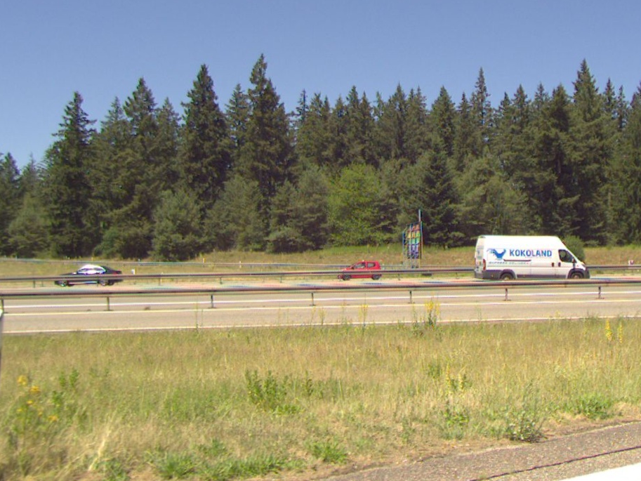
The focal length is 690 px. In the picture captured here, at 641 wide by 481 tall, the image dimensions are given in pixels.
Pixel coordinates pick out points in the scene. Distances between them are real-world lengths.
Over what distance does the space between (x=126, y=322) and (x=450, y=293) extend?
50.1 feet

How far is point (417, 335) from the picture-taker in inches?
473

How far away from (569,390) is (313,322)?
36.8 feet

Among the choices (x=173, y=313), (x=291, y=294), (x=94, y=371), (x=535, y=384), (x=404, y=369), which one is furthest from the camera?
(x=291, y=294)

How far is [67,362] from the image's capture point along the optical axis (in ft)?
31.0

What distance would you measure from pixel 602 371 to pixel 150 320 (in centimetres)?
1641

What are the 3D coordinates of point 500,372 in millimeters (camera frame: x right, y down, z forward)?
(2000, 1408, 7541)

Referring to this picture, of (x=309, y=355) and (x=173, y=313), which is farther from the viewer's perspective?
(x=173, y=313)

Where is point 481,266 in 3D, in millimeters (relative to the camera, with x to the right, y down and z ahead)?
(8955, 1399, 37915)

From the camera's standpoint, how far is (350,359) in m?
8.69

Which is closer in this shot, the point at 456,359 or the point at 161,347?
the point at 456,359

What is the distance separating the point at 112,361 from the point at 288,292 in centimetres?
2466

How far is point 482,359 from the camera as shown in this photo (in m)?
8.64

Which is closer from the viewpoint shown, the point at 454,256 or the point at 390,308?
the point at 390,308

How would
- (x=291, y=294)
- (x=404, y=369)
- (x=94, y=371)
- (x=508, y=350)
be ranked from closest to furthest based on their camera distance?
1. (x=94, y=371)
2. (x=404, y=369)
3. (x=508, y=350)
4. (x=291, y=294)

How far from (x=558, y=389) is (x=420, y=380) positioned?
4.55 ft

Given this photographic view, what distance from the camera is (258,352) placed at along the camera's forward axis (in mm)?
10449

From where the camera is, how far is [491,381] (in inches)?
282

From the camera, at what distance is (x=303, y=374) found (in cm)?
739

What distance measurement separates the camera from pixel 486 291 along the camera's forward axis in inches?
1268

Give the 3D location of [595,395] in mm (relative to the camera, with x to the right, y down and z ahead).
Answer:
(2605, 1416, 6395)

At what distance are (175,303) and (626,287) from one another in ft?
69.4

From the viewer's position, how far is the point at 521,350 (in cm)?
888
